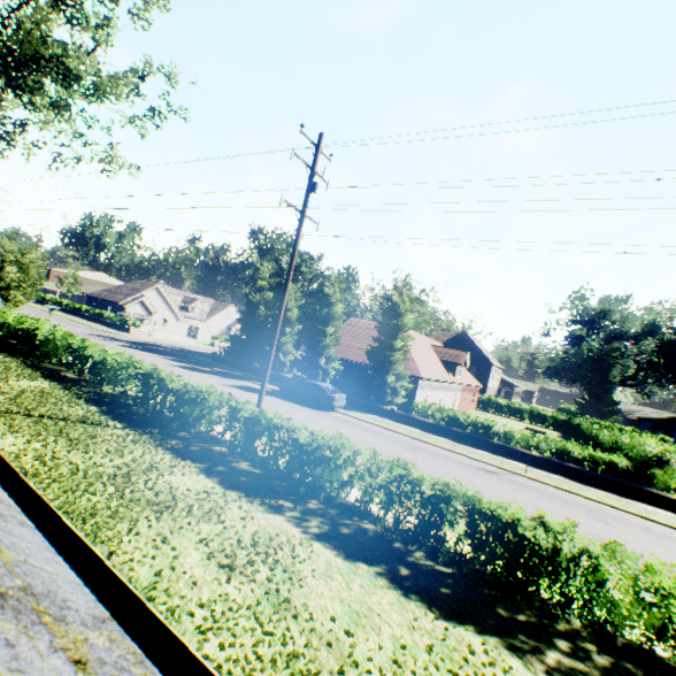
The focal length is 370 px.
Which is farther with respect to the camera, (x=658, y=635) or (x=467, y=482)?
(x=467, y=482)

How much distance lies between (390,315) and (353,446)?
18987mm

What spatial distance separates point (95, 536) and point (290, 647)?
13.4 ft

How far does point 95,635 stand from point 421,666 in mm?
6439

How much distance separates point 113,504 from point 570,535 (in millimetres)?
9410

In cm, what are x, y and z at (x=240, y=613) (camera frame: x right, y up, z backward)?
(-149, -423, -554)

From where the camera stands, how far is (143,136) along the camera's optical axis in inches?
1003

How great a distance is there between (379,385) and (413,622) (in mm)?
22097

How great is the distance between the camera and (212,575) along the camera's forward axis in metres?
6.31

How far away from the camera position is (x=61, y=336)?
19.1 meters

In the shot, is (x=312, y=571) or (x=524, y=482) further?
(x=524, y=482)

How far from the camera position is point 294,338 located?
1383 inches

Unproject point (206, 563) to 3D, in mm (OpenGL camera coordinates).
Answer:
(-2387, -4113, -6572)

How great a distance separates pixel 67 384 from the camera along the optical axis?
16216mm

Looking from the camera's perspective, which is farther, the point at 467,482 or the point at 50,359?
the point at 50,359

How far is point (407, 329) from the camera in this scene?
28.3m

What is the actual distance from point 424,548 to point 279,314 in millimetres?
8883

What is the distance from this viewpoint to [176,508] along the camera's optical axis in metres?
8.15

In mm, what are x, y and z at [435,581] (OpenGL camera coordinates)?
(2057, -5161, -7669)

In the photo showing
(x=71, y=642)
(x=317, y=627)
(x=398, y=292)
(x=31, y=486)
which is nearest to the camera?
(x=71, y=642)

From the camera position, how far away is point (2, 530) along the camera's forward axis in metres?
1.09

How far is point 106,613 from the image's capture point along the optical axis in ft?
3.40

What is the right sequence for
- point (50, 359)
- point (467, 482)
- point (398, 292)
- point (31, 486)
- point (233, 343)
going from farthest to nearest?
point (233, 343), point (398, 292), point (50, 359), point (467, 482), point (31, 486)
